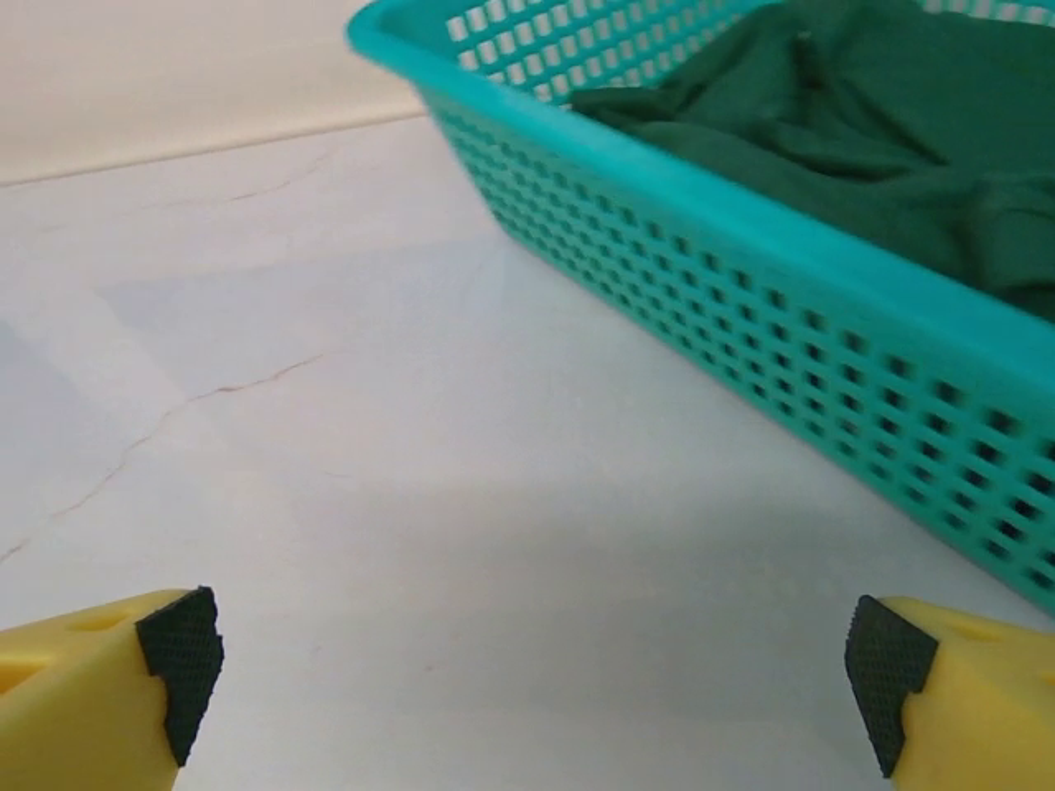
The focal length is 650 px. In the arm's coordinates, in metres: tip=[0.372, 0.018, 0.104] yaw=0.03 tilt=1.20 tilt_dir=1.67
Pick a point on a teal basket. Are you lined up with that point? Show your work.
Teal basket: at (914, 378)
Where the gripper would land if it went straight down: (595, 769)
Error right in the picture ≈ 0.077 m
Error up in the picture ≈ 0.054 m
Picture right, in the arm's axes = (cos(yaw), sin(yaw)) = (cos(0.03), sin(0.03)) = (1.000, 0.030)
Picture up, in the arm's axes = (-sin(yaw), cos(yaw)) = (-0.030, 1.000)
Move = error right × picture right + error up × picture up = 0.077 × (1.000, 0.030) + 0.054 × (-0.030, 1.000) = (0.075, 0.056) m
Target = tip + move = (0.372, 0.018) + (0.075, 0.056) = (0.447, 0.074) m
Length of the move = √(0.075² + 0.056²) = 0.094 m
Lined up (within 0.02 m)? 0.094 ≥ 0.02, so no
